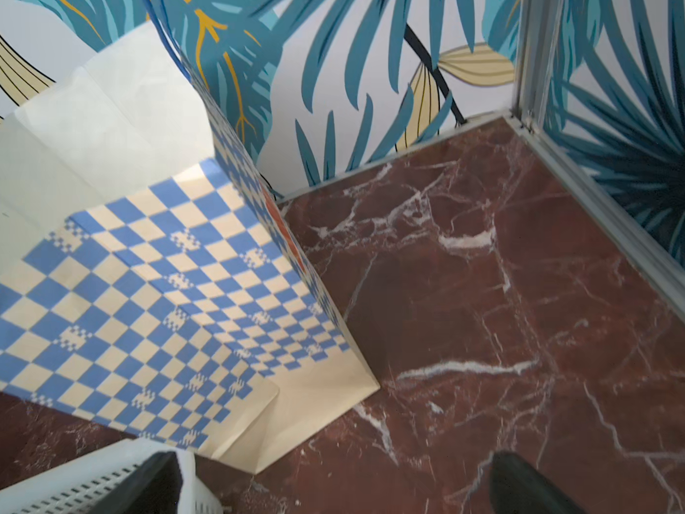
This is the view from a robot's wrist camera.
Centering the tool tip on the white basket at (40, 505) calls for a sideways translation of 26.0 centimeters left.
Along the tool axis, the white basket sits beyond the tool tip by 11.5 centimeters.
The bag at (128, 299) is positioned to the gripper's left.
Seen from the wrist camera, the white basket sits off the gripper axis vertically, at 21.0 centimeters down.
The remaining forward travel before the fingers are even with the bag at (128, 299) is 9.2 centimeters.
